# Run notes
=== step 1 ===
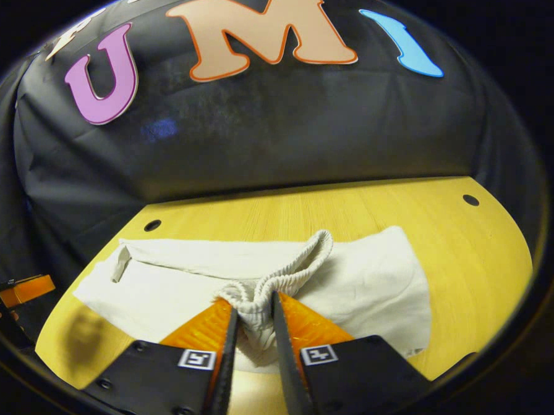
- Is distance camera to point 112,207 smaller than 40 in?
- Yes
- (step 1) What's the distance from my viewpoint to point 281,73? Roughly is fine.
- About 13 in
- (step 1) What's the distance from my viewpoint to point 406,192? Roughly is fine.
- About 17 in
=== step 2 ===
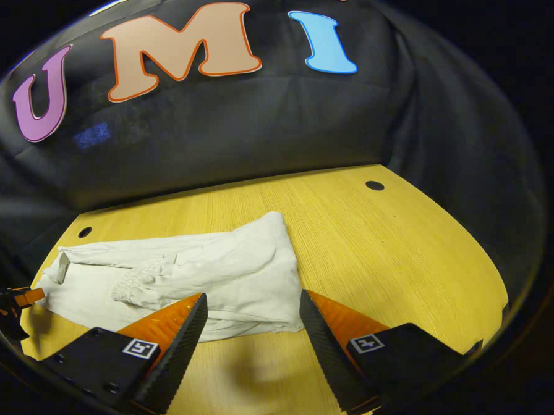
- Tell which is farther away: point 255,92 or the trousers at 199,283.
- Point 255,92
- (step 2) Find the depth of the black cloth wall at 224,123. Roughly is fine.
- About 17 in
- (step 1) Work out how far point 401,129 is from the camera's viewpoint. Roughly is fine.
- About 15 in
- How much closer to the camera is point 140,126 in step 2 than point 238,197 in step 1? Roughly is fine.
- 8 in
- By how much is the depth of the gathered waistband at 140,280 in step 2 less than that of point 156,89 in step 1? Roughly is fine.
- 4 in
